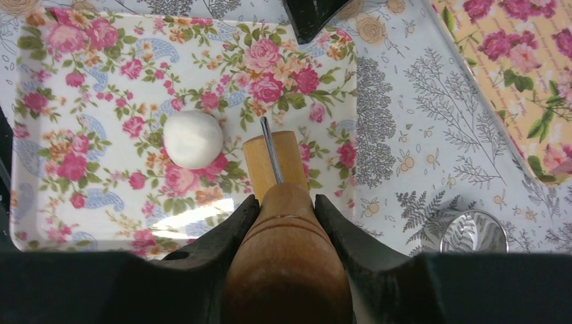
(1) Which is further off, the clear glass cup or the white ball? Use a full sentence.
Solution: Of the clear glass cup and the white ball, the camera is farther from the clear glass cup.
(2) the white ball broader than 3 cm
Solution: yes
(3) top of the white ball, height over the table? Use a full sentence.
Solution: Measured up from the table, the highest point of the white ball is at 2.9 cm.
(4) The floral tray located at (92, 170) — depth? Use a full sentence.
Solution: From where the picture was taken, the floral tray located at (92, 170) is about 26.4 cm away.
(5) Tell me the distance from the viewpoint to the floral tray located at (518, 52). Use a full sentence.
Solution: As far as I can tell, the floral tray located at (518, 52) is 31.2 cm from the camera.
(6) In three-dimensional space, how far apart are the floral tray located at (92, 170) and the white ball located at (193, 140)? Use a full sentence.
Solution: The vector from the floral tray located at (92, 170) to the white ball located at (193, 140) has a length of 10.5 cm.
